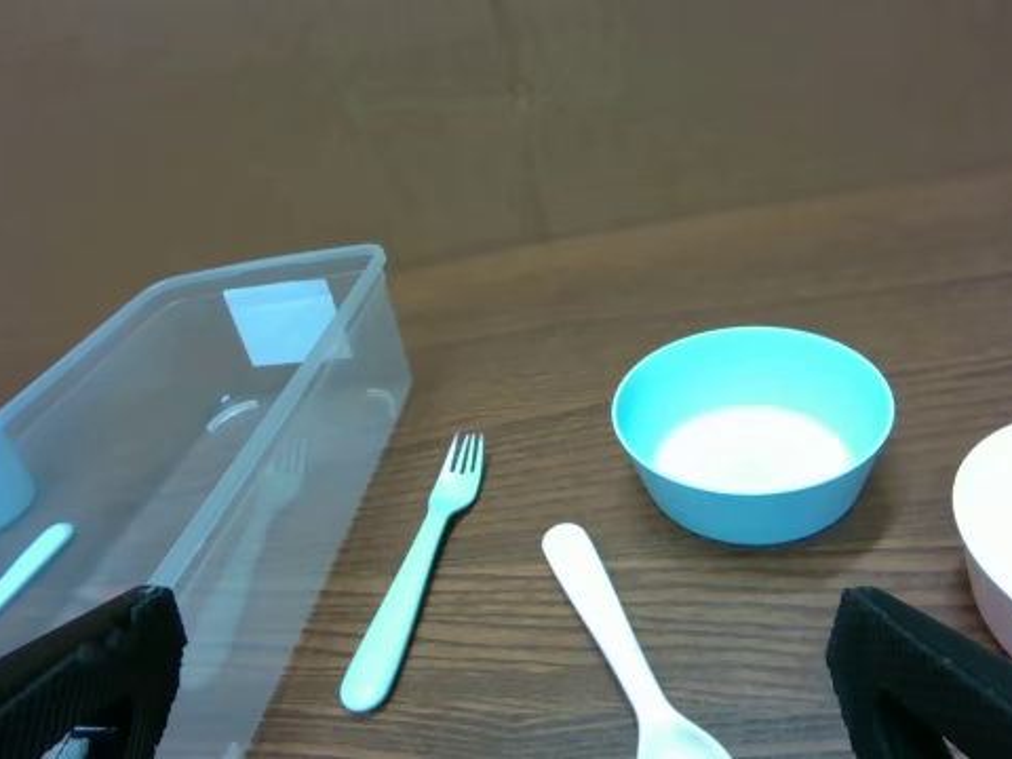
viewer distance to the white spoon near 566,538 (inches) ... 12.6
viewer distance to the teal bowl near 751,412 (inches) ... 14.3
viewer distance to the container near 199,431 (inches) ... 19.2
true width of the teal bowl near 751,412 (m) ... 0.116
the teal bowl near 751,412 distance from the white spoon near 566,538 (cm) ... 12.5
